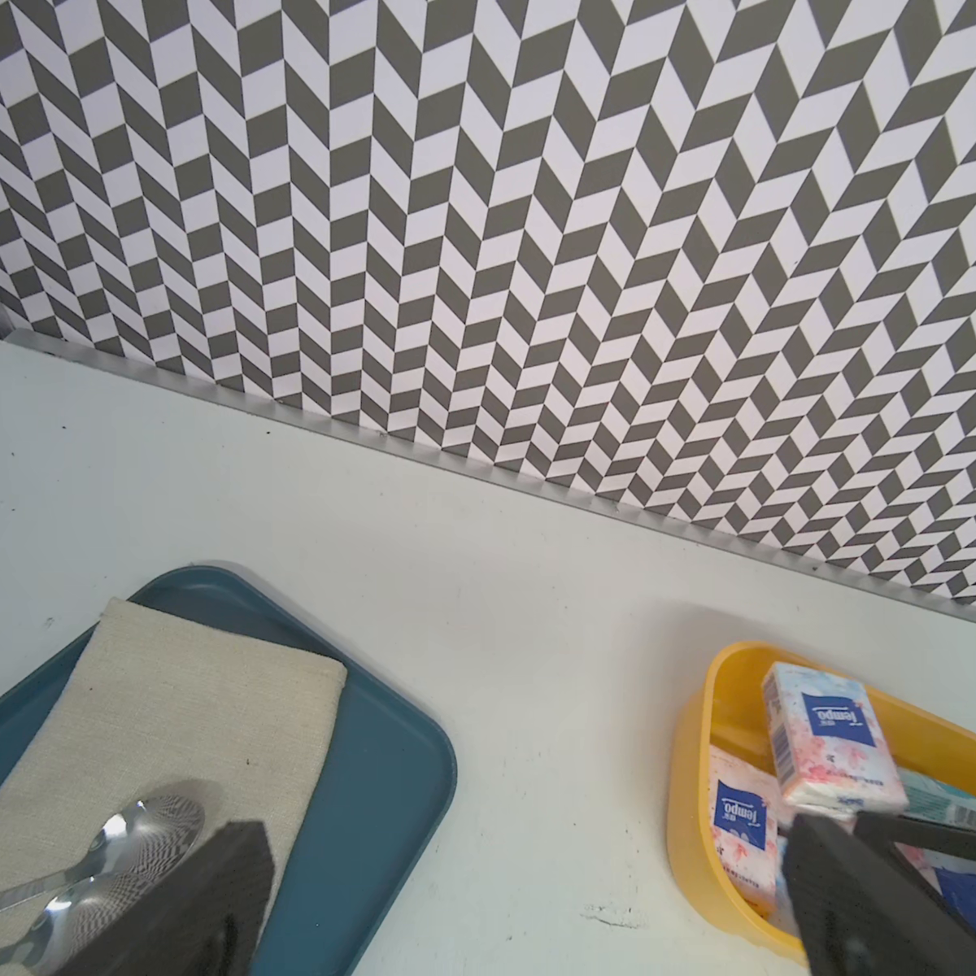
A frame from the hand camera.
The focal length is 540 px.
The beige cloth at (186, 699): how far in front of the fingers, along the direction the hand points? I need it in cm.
16.9cm
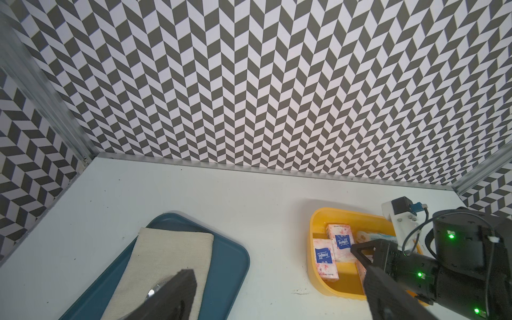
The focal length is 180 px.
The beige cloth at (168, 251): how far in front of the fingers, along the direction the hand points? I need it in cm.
17.5cm
